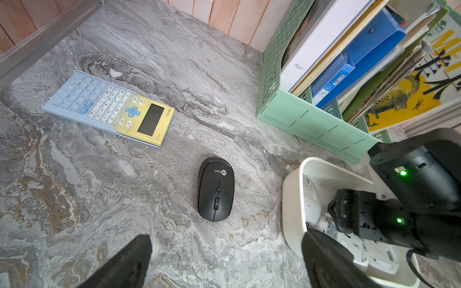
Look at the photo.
Getting the fingertips onto the calculator located at <90, 101> requires moving 205 millimeters to the left, 36 millimeters up and 185 millimeters forward.
The along-axis distance from the fingertips to the white storage box located at <330, 177> works out to 208 millimeters.
In the photo, the white storage box located at <330, 177> is found to the right of the gripper.
